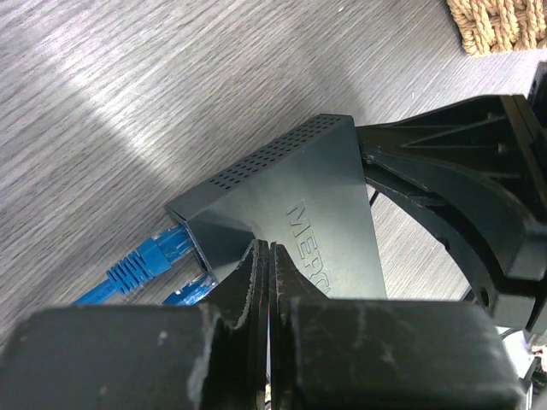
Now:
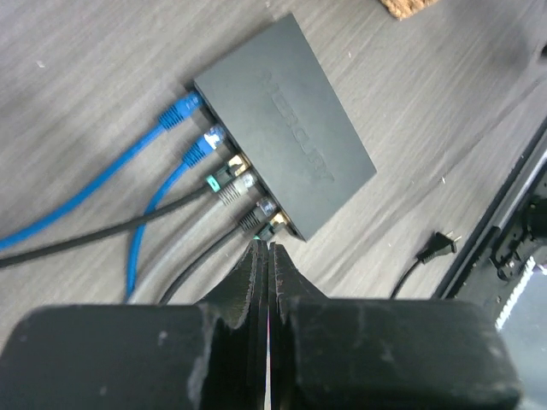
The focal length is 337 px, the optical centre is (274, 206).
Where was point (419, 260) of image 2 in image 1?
hidden
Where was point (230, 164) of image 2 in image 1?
hidden
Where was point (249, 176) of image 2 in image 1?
hidden
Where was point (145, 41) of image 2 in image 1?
[148, 40]
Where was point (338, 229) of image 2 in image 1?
hidden
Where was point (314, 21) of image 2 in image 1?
[387, 45]
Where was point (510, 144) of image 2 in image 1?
hidden
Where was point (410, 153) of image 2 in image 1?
hidden
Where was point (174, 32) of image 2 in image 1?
[201, 32]
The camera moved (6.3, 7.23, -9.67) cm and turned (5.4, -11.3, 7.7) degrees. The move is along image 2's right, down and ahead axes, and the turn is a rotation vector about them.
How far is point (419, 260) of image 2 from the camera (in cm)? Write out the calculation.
Same point in image 1: hidden, so can't triangulate
Depth by eye: about 39.9 cm
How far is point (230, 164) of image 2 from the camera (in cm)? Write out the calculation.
Same point in image 1: hidden, so can't triangulate
Depth by eye: about 26.0 cm
